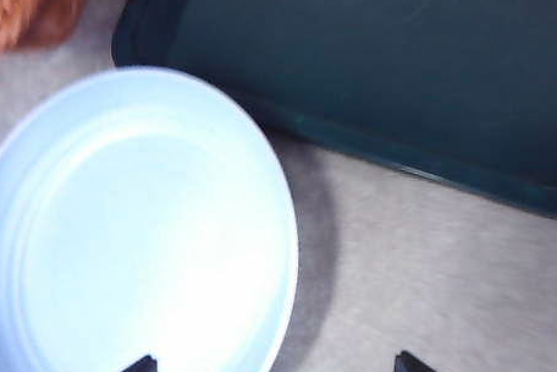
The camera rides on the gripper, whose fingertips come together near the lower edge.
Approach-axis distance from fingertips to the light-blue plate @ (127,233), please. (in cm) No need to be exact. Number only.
17
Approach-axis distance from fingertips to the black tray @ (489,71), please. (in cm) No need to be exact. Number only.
15
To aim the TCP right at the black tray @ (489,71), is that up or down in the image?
up
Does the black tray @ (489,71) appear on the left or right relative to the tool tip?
right
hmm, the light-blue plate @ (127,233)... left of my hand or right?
left
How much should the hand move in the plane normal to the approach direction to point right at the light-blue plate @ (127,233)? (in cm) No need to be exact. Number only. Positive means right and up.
-8, -3
